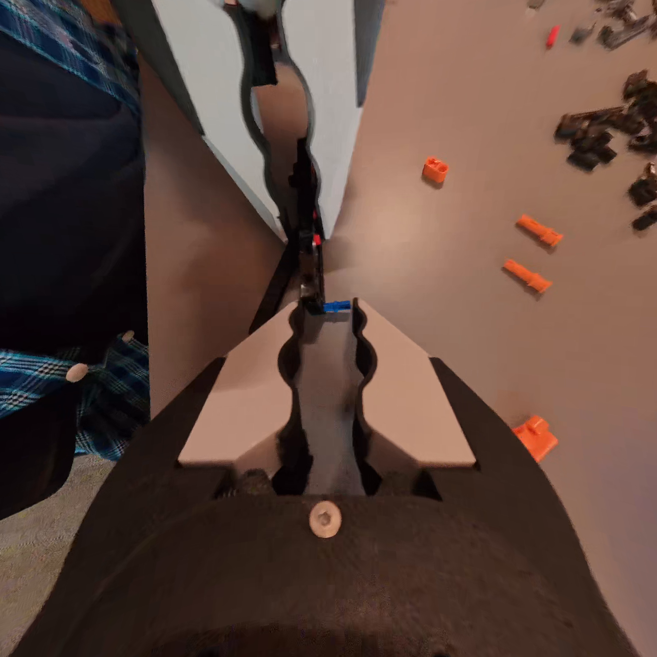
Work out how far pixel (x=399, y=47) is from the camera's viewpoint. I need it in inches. It's 8.1 in away.
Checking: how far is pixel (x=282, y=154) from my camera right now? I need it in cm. Approximately 18.9 cm.
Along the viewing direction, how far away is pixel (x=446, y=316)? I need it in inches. Its depth is about 6.0 in.
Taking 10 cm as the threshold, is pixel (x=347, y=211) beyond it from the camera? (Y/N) Y
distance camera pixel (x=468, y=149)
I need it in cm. Looks like 17.9 cm.
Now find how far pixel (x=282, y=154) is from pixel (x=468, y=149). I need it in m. They're about 0.123 m apart.
